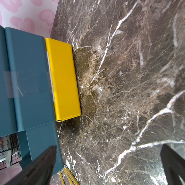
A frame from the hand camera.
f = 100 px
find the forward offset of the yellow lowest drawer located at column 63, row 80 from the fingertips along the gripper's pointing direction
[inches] ~7.8 inches
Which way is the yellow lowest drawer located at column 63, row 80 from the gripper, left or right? left
